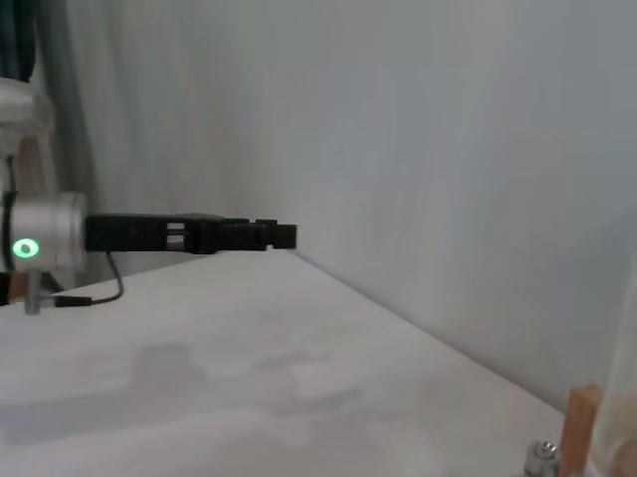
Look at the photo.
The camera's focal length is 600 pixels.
With pixel (426, 348) set to zero depth, pixel (155, 282) sits at 0.142 metres.
Seen from the camera, pixel (387, 23) lies at a depth of 0.623 metres.
From where the picture was taken, pixel (296, 105) is about 0.787 metres away.
Pixel (175, 378) is at a depth of 0.582 metres.
Pixel (104, 42) appears at a camera distance of 1.314 metres.
